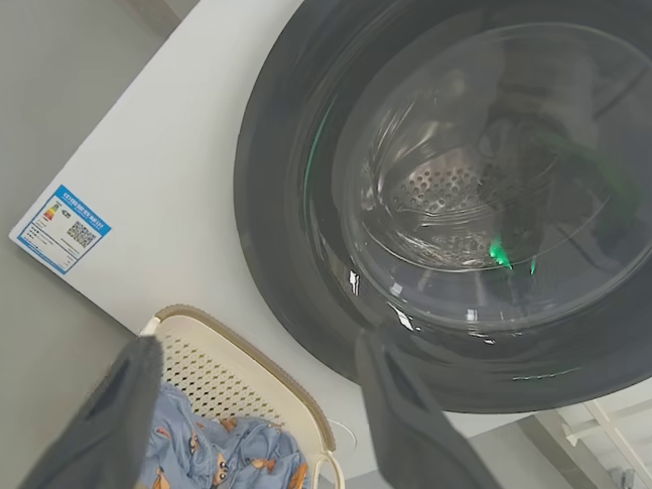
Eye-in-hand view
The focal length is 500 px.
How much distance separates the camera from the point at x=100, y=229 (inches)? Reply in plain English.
Its depth is about 20.2 inches.
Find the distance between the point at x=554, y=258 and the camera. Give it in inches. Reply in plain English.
About 21.0 inches.
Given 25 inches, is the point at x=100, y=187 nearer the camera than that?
Yep.
